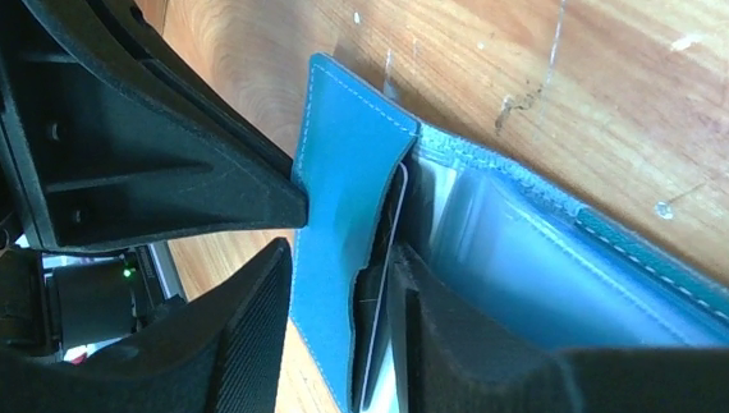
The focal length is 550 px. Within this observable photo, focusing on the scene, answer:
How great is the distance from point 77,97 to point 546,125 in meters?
0.13

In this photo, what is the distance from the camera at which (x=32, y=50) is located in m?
0.14

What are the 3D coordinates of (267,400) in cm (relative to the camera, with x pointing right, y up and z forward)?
(-1.9, -3.9, 11.1)

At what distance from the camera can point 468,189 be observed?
12.3 cm

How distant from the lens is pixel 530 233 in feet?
0.36

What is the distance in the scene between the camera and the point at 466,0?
4.85 inches

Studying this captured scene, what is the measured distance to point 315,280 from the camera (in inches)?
7.25

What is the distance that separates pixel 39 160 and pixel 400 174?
10.5 cm

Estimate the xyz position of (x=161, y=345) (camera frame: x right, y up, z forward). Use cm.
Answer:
(-2.9, -2.0, 7.8)

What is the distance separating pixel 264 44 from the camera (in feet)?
0.72

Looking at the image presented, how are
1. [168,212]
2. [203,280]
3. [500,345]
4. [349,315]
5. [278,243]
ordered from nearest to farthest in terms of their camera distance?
[500,345] < [278,243] < [349,315] < [168,212] < [203,280]

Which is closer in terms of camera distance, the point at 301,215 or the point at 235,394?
the point at 235,394

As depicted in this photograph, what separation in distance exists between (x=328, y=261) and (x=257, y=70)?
97 millimetres

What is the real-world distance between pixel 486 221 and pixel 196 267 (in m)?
0.25

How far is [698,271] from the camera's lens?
0.287 ft

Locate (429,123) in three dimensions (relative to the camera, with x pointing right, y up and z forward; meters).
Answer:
(0.016, 0.021, 0.135)

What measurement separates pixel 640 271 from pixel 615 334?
1.2 cm

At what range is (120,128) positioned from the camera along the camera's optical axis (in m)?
0.17

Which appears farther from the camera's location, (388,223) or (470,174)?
(388,223)

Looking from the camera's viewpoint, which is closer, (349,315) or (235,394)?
(235,394)

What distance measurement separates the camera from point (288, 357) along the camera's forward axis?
0.23m

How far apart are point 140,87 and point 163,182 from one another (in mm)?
35

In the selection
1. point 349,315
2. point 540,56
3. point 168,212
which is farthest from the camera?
point 168,212
